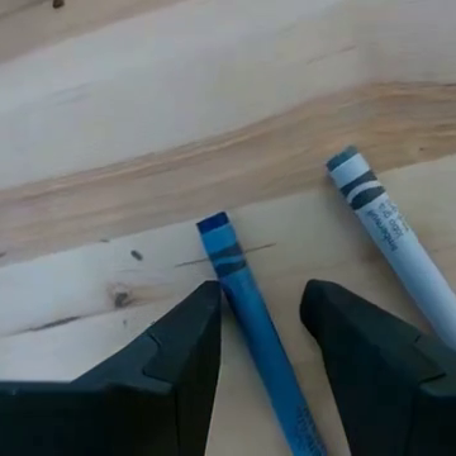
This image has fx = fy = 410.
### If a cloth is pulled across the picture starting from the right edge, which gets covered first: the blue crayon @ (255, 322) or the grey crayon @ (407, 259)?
the grey crayon

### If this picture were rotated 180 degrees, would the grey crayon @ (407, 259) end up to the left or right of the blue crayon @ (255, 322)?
left

